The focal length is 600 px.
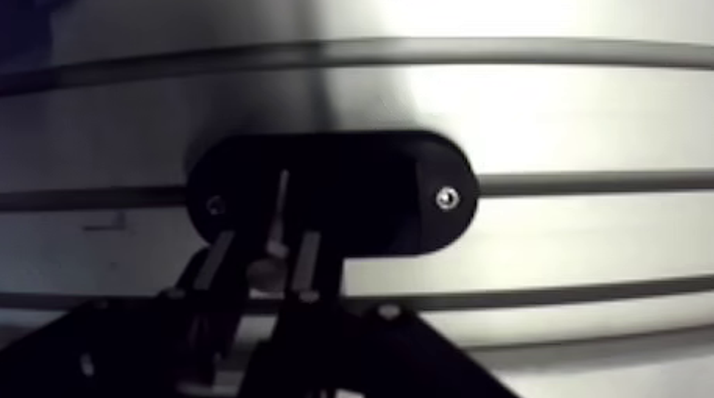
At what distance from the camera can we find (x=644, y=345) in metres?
0.24

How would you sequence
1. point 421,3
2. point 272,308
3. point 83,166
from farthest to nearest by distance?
point 272,308, point 83,166, point 421,3

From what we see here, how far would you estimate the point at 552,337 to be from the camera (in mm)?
243

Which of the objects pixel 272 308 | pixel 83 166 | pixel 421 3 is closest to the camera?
pixel 421 3

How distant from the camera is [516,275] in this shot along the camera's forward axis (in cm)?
22.9

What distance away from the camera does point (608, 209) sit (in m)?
0.22

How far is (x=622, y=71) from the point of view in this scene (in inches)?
7.69

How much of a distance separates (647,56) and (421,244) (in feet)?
0.36

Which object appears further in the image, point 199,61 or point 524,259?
point 524,259

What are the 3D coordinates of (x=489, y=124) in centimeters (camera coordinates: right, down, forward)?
(4.6, -2.6, 20.5)

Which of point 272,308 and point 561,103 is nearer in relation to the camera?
point 561,103

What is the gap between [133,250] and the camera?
9.06 inches

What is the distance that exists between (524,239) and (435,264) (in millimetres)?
36

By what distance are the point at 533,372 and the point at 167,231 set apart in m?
0.16

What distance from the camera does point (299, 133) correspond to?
0.683ft

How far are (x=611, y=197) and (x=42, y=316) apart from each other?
0.826ft

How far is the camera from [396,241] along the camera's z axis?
20.6 centimetres

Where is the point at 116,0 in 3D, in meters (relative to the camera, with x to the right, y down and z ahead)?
(-0.085, -0.069, 0.190)

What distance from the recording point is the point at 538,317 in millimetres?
238

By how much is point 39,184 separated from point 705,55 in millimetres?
267

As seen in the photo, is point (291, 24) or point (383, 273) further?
point (383, 273)

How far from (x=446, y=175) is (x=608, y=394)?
0.13 meters

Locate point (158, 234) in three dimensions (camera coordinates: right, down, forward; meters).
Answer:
(-0.078, 0.014, 0.227)
